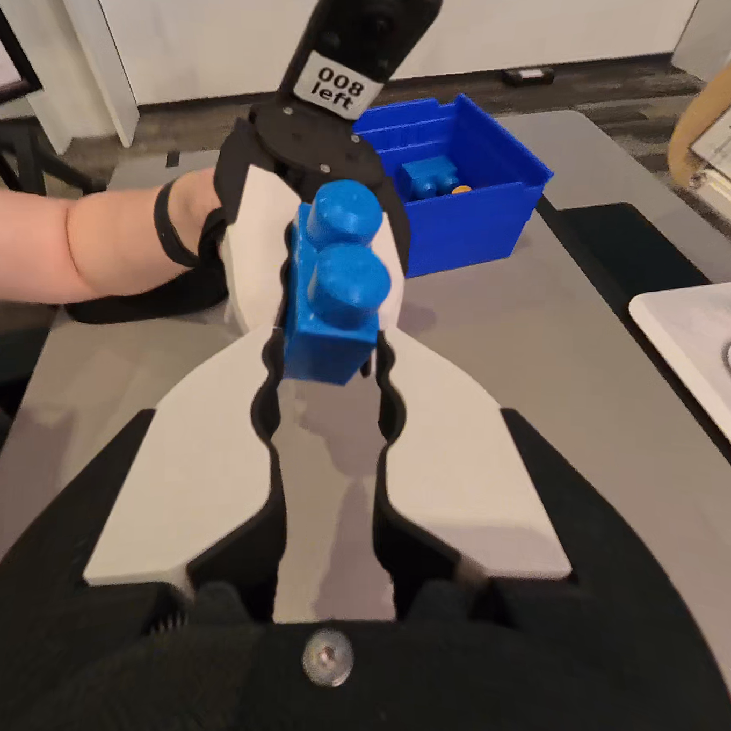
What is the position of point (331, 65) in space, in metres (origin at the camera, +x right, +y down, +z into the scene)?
(-0.017, -0.146, 0.206)

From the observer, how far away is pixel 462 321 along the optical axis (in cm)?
44.2

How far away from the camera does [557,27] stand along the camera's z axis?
8.498 ft

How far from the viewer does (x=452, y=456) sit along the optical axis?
0.085 m

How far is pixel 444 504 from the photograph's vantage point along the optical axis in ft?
0.246

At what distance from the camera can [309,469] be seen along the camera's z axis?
344 mm

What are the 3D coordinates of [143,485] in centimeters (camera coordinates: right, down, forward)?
(-3.9, 2.1, 7.4)

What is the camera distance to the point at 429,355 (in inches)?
4.50

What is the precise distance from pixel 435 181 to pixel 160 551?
572 mm

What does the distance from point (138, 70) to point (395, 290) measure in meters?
2.966

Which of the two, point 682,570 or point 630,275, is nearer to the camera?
point 682,570

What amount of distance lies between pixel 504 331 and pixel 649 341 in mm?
131

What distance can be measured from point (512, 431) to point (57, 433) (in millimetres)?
405

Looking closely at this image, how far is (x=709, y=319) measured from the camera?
0.437 metres

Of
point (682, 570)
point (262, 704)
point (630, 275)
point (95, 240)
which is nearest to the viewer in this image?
point (262, 704)

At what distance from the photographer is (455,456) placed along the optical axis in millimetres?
85

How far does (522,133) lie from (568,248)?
0.944 ft

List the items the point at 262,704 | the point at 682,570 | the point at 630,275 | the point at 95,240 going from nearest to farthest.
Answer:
the point at 262,704, the point at 682,570, the point at 95,240, the point at 630,275

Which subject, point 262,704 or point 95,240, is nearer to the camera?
point 262,704

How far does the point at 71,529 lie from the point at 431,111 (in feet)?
1.967

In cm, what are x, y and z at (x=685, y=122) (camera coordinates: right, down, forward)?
(25.9, -20.0, 36.9)

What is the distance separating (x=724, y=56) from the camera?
8.371 feet
